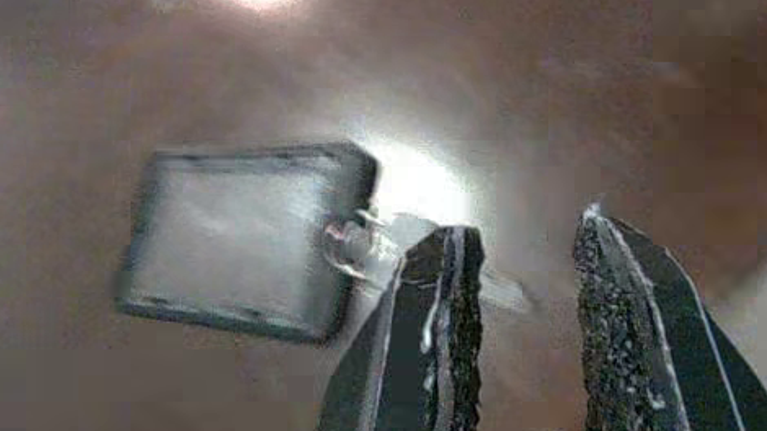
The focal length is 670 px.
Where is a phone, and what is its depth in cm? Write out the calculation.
Position in the image: (240, 239)
Endpoints: (229, 330), (261, 147)
Apparent size = sqrt((261 - 229)**2 + (330 - 147)**2) = 186 px
Physical size ~ 6.9 cm
Distance from the camera = focal length * physical size / apparent size = 670 * 6.9 / 186 = 24.9 cm
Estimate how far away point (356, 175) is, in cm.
23.3
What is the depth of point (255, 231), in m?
0.24
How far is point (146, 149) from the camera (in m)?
0.29
